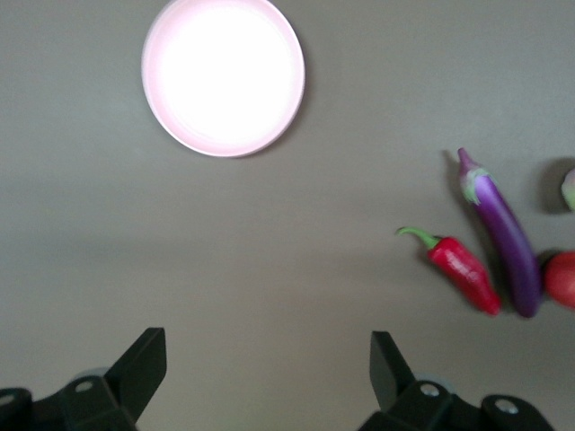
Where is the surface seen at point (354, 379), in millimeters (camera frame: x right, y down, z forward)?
(96, 239, 518)

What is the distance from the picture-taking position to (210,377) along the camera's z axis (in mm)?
526

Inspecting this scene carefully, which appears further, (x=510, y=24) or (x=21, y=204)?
(x=21, y=204)

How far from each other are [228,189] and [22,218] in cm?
30.1

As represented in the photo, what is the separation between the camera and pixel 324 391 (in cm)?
52.3

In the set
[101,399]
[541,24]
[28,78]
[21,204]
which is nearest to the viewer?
[101,399]

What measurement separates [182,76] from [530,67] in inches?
17.14

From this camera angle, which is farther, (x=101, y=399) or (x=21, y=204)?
(x=21, y=204)

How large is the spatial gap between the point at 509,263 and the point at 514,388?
209 mm

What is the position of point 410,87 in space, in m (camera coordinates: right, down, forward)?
(0.152, -0.167, 0.439)

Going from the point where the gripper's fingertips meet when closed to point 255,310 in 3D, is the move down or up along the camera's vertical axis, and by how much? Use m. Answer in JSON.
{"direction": "down", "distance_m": 0.069}

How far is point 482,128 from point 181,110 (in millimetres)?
388

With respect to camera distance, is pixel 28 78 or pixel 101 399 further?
pixel 28 78

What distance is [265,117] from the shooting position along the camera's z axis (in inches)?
17.45

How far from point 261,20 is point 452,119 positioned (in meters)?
0.269

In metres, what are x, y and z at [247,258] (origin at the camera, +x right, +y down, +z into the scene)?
(-0.060, 0.054, 0.490)

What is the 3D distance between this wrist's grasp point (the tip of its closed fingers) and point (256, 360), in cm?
38.6

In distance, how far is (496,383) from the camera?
1.674 ft

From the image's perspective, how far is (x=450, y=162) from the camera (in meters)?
0.455

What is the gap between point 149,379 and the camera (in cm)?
13.5

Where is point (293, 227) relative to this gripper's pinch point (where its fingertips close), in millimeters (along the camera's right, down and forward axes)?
(14, -51, 314)

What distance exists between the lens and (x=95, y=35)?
1.451 feet

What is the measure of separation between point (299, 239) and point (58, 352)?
410 millimetres

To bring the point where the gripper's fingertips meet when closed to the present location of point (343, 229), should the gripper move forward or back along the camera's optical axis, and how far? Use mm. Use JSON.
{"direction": "forward", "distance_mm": 312}

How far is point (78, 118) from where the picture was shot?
46.2 cm

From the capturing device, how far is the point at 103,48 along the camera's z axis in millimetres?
445

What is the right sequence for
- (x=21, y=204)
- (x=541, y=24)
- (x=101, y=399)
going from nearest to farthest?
1. (x=101, y=399)
2. (x=541, y=24)
3. (x=21, y=204)
